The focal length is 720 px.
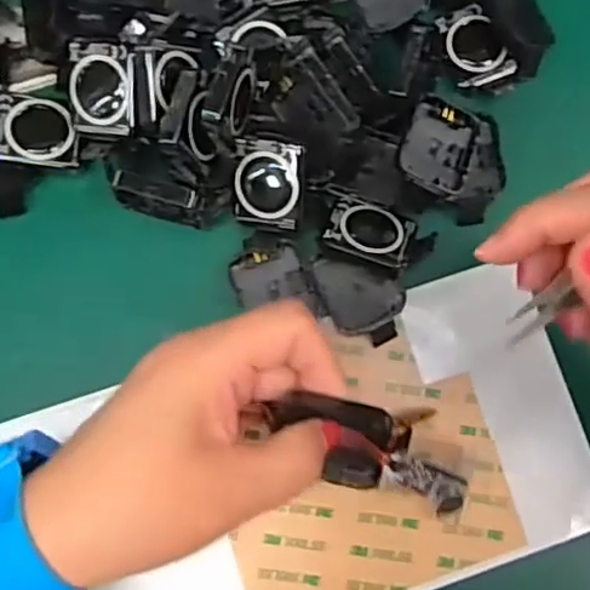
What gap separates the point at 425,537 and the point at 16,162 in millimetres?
241

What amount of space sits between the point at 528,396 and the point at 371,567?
10.6 cm

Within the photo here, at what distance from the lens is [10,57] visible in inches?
13.27

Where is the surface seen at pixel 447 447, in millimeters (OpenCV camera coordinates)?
(68, 67, 309)

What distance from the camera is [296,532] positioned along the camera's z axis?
0.308 metres

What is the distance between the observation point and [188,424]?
226mm

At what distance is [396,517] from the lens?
1.003ft

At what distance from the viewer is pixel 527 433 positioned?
330 mm

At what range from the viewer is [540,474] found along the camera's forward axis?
324 millimetres

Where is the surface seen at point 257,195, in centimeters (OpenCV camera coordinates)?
(-1.5, -4.4, 32.5)

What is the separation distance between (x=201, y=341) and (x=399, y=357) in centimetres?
11.2

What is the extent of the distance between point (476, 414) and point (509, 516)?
0.046m

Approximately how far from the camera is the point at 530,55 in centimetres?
32.7

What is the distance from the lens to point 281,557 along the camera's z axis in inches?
12.05

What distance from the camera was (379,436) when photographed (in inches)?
9.98

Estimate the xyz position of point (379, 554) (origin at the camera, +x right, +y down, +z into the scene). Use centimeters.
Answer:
(3.8, 11.1, 30.4)
